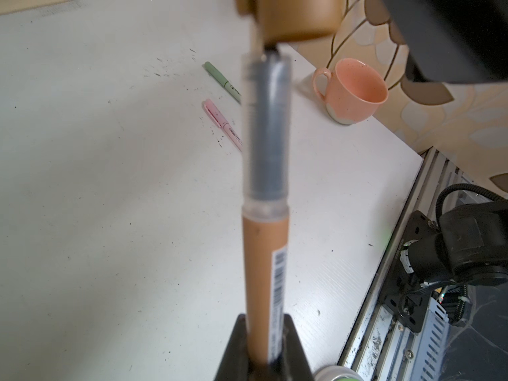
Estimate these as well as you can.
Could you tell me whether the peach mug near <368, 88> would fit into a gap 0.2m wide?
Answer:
yes
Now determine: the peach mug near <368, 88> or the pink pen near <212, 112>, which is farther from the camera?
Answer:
My answer is the peach mug.
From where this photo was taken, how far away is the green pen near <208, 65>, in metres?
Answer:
Its depth is about 0.428m.
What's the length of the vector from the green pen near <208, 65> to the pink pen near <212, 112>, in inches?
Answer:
Roughly 4.1in in a straight line.
